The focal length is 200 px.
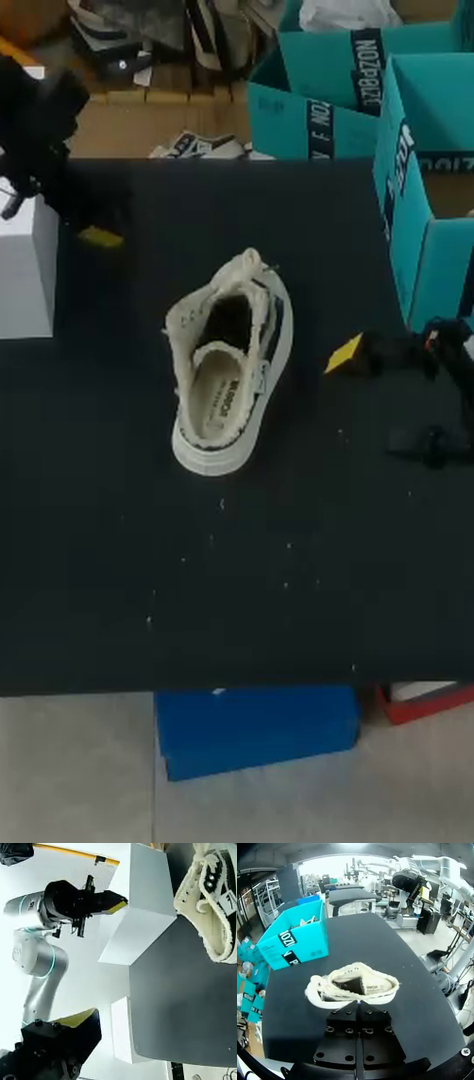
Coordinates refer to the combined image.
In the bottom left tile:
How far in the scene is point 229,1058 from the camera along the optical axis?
300 mm

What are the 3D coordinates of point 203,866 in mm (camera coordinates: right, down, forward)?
(133, -158, 280)

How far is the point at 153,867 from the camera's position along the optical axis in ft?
1.877

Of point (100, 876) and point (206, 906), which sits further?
point (100, 876)

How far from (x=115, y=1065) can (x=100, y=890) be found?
1.604m

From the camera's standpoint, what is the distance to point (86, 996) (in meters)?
1.665

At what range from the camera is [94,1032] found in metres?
0.109

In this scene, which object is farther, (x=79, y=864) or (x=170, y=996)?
(x=79, y=864)

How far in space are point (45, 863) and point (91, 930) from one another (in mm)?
863

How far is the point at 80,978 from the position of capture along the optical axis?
5.517 feet

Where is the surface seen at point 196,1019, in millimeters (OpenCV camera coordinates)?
(165, 130, 402)

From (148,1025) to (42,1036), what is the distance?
0.602 meters

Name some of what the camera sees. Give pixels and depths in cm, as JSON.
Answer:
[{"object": "shoe", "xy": [215, 902], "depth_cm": 26.0}]

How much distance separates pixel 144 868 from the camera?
556 millimetres

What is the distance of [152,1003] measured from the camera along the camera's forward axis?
0.620m

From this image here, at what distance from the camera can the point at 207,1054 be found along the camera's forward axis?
0.359 m

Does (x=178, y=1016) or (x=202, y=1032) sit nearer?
(x=202, y=1032)

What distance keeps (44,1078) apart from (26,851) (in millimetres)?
1572
